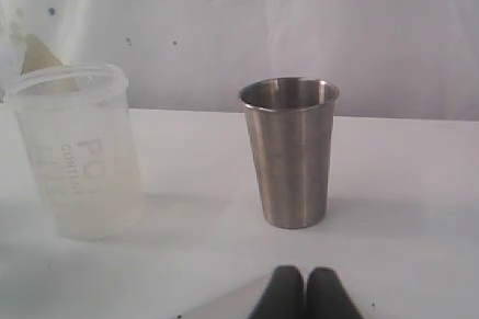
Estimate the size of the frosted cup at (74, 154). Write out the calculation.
Real size ≈ 16.0 cm
Edges: (62, 66), (86, 239)
Apparent size = √((86 - 62)² + (239 - 66)²) = 175 px
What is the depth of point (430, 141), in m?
0.67
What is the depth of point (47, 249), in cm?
49.7
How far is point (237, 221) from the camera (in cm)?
52.2
